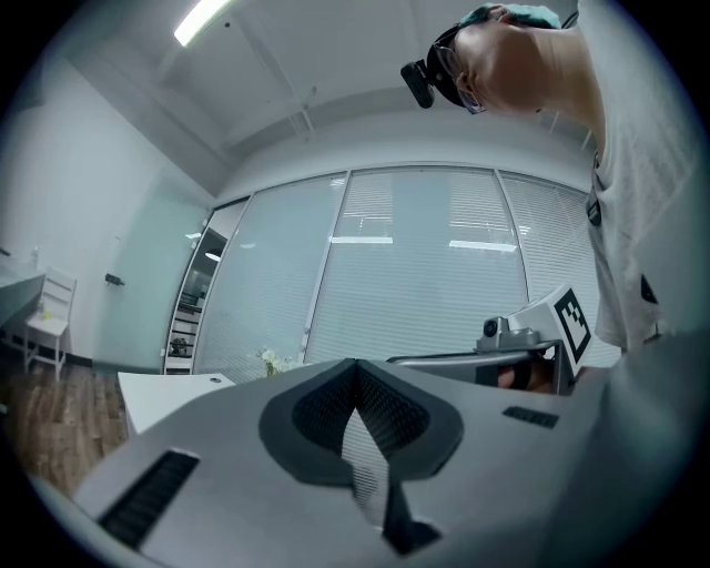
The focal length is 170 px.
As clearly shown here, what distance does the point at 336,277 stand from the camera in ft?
2.985

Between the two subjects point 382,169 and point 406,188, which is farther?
point 382,169

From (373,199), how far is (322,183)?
510 mm

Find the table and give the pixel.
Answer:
[166, 394]

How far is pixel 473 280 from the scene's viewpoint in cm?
70.9

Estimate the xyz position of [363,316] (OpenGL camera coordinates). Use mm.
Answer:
(41, -171, -799)

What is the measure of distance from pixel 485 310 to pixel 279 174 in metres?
2.061

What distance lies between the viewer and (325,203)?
1.141 m

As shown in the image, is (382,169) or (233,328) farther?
(382,169)

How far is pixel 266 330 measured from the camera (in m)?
0.924

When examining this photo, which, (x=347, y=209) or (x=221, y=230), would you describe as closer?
(x=347, y=209)

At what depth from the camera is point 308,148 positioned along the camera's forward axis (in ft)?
5.096

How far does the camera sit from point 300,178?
1.336 m

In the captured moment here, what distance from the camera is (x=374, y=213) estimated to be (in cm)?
99.3

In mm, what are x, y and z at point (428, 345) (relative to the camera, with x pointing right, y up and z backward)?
(325, -282, -674)

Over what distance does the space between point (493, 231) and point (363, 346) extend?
92.8cm

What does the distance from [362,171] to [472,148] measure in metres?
0.950

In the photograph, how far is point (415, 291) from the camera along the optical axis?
2.531 feet
